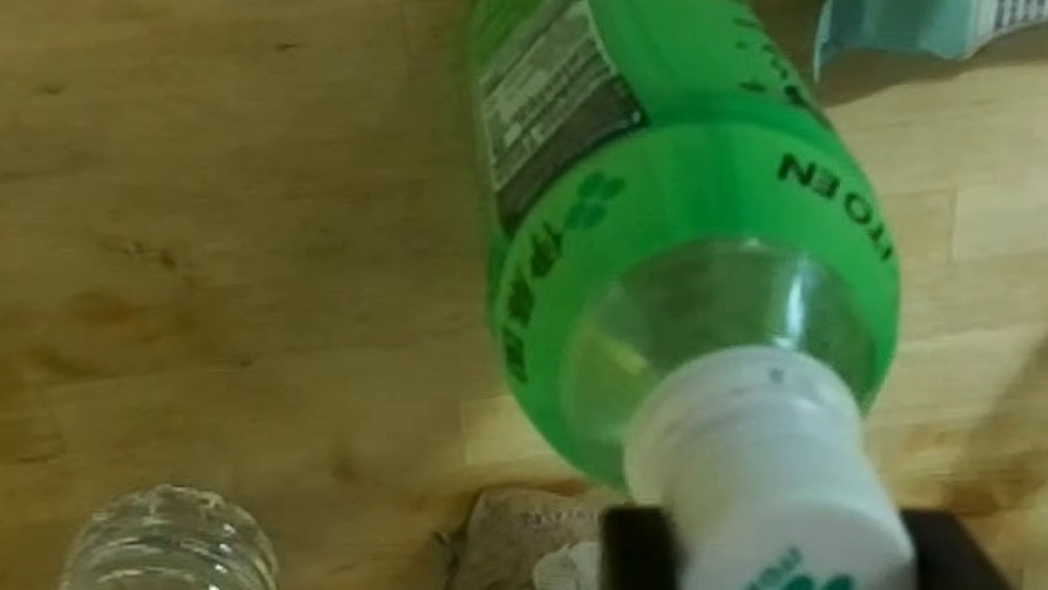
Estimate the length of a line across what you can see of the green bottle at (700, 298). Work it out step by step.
True size ≈ 6.1 cm
Edge pixels: (489, 317), (898, 282)
Size in the image = √((898 − 489)² + (317 − 282)²) = 410 px
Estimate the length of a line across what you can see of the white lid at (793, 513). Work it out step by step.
True size ≈ 2.5 cm
Edge pixels: (682, 556), (878, 481)
Size in the image = √((878 − 682)² + (556 − 481)²) = 210 px
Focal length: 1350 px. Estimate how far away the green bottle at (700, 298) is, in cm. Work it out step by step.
Depth = focal length × true size / size in the image = 1350 × 6.1 / 410 = 20.1 cm
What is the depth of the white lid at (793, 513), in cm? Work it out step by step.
Depth = focal length × true size / size in the image = 1350 × 2.5 / 210 = 16.1 cm
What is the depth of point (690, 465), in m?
0.163
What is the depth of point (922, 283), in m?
0.383
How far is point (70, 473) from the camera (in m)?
0.398
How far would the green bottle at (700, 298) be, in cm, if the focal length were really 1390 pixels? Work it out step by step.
Depth = focal length × true size / size in the image = 1390 × 6.1 / 410 = 20.7 cm
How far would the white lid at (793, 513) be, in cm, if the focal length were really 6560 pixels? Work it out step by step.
Depth = focal length × true size / size in the image = 6560 × 2.5 / 210 = 78.1 cm
